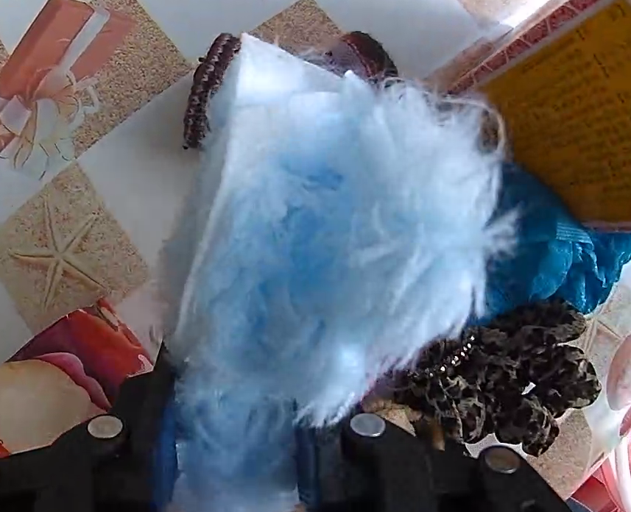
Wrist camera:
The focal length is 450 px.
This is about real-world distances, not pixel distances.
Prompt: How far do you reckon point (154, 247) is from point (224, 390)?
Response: Roughly 4.4 inches.

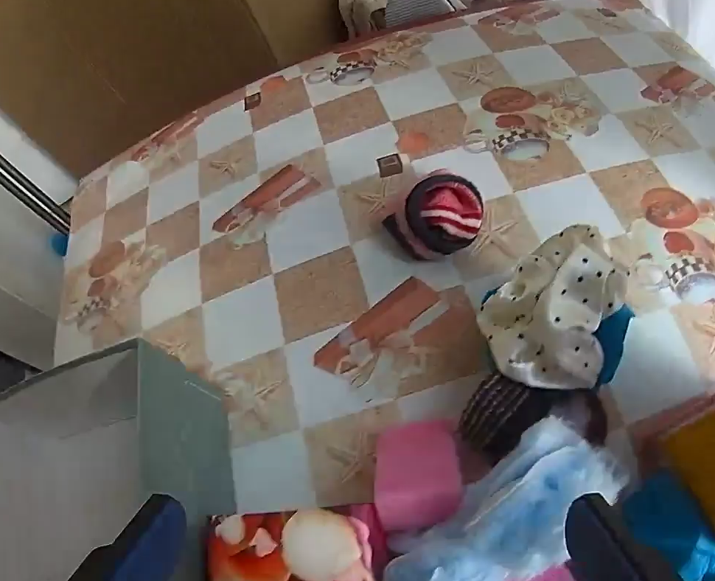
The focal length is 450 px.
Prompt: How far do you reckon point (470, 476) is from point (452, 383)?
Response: Roughly 2.9 inches.

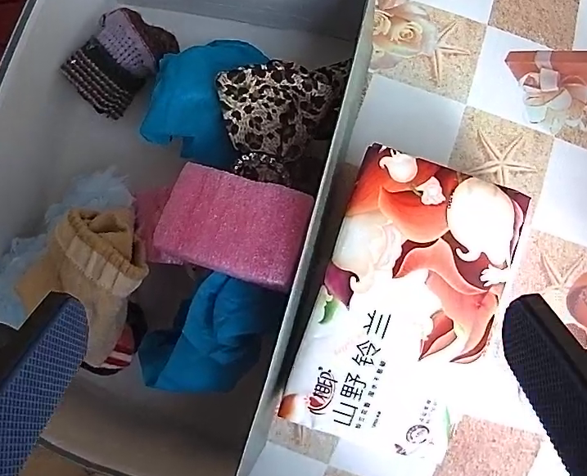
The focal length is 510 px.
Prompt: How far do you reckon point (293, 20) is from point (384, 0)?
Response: Roughly 2.7 inches.

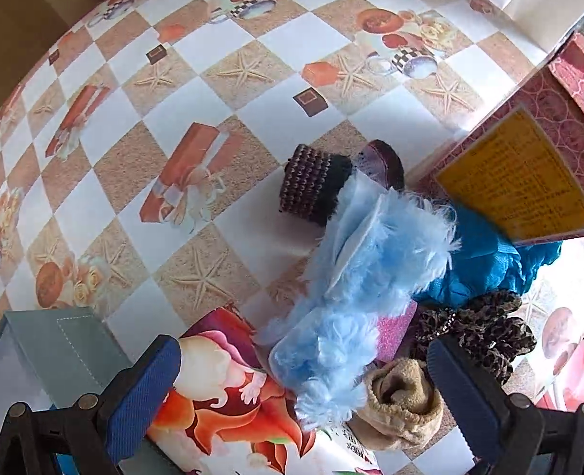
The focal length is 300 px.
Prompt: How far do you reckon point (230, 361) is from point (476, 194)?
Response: Roughly 6.8 inches.

